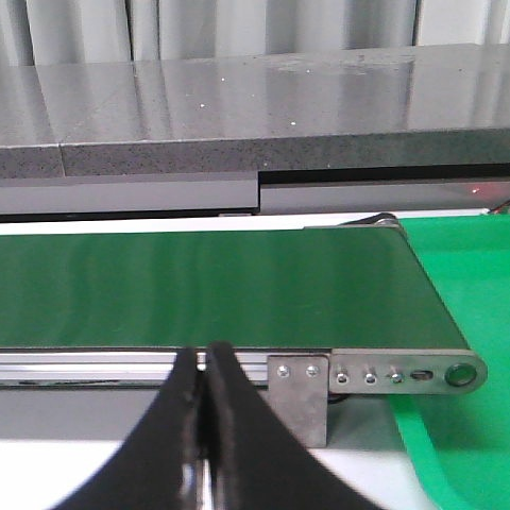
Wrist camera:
Does aligning the hand with the green tray located at (x=475, y=443) involve moving right? Write 1 for yes and 0 for no.
1

wrist cam: the green tray located at (x=475, y=443) above or below the jaws' center line, how far
I need it in inches.
Down: 5.8 inches

What's the z-distance of the green tray located at (x=475, y=443) from the camera (inches)?
~12.1 inches

